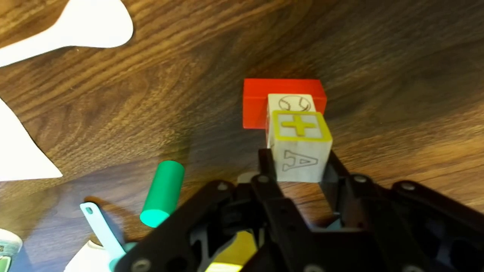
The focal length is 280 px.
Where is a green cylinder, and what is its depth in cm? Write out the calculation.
Position in the image: (163, 193)
Opposite edges: (152, 227), (176, 161)
Span in the image = sqrt((176 - 152)^2 + (227 - 161)^2) = 70 px
True span ≈ 6.5 cm
Depth = focal length * true span / span in the image = 280 * 6.5 / 70 = 26.0 cm
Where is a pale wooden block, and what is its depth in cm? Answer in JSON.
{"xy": [291, 102], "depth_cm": 18.3}
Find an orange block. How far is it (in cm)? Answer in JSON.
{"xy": [259, 87], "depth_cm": 20.5}
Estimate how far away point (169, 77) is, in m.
0.220
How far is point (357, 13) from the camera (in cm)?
18.6
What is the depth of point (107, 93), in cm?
23.0
